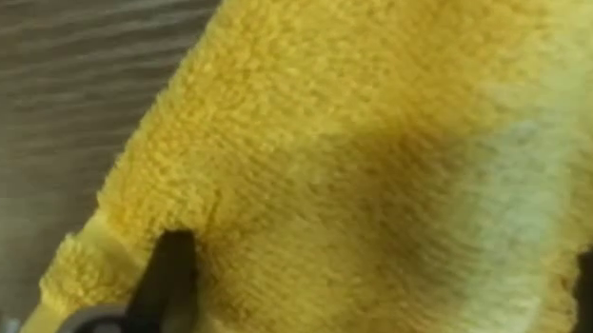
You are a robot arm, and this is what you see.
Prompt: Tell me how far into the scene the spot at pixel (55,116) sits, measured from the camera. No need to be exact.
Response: 6 inches

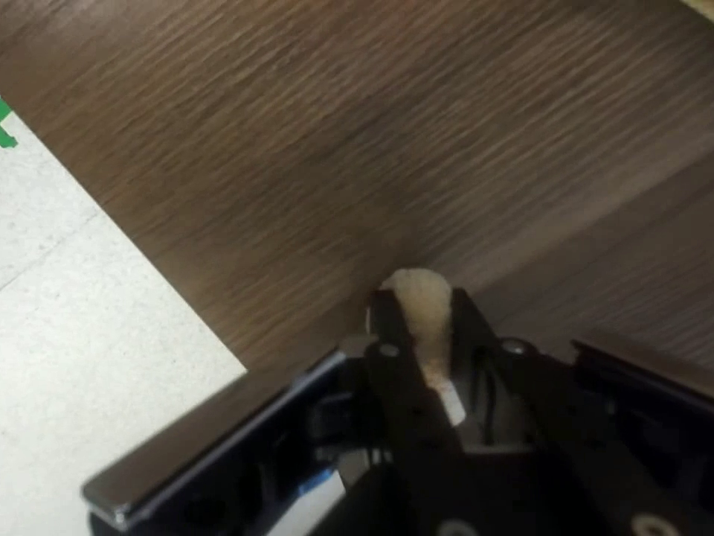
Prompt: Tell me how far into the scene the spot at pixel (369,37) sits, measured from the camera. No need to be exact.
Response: 6 inches

